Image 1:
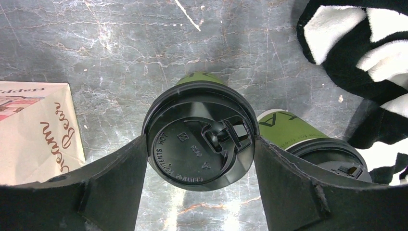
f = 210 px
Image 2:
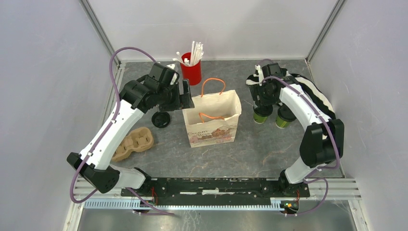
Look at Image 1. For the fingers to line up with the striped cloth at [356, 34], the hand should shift 6.1 inches to the right.
